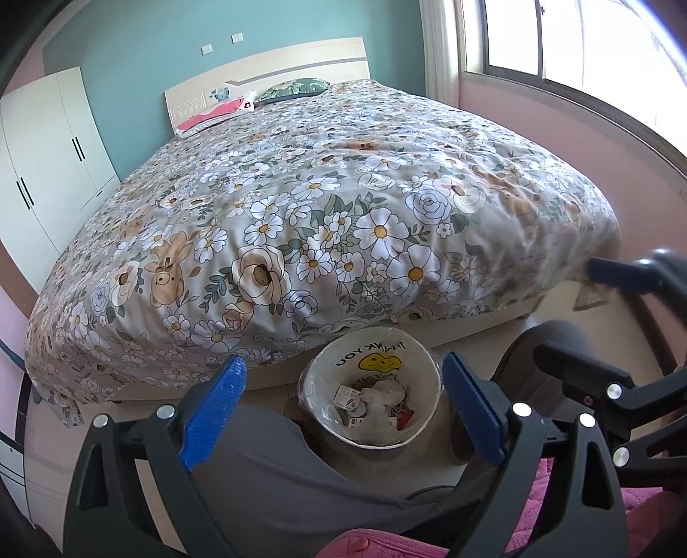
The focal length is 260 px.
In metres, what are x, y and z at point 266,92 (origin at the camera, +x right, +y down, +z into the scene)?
(-0.588, -1.423, 1.494)

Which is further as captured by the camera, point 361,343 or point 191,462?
point 361,343

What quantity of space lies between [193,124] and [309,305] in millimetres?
1933

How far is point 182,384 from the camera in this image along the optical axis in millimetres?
470

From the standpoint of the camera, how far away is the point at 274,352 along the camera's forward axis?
487 mm

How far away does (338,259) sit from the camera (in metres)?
0.36

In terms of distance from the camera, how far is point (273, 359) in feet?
1.64

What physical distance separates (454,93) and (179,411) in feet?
7.73

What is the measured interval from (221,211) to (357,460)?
0.67 meters

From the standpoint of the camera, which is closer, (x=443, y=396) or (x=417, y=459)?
(x=417, y=459)

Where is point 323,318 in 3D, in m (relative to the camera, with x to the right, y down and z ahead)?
(-0.034, 0.049, 0.387)

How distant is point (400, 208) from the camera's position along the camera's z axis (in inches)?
14.43

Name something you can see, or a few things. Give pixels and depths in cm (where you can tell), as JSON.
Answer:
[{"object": "white bin", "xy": [423, 424], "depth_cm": 39.0}, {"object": "large bed", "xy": [301, 222], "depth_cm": 36.7}, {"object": "window", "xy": [580, 43]}]

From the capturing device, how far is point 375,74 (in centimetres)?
177.3

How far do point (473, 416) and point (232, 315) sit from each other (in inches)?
13.71

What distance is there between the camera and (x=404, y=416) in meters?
0.57

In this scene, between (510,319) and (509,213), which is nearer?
(509,213)

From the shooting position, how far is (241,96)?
1.52m
